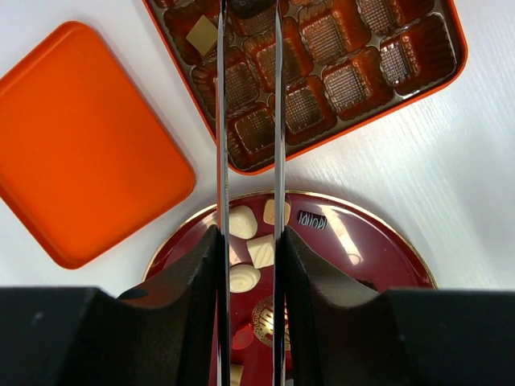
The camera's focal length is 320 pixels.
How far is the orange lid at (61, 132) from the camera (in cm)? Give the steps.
Actual span ~ 18.7 cm
Edges: (15, 67), (132, 232)
Span in pixels = sqrt((132 - 15)**2 + (232 - 67)**2) = 202 px
Depth = focal length * actual span / span in pixels = 320 * 18.7 / 202 = 29.6 cm
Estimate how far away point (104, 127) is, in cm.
30.1
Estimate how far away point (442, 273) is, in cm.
30.6
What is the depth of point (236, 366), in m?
0.345
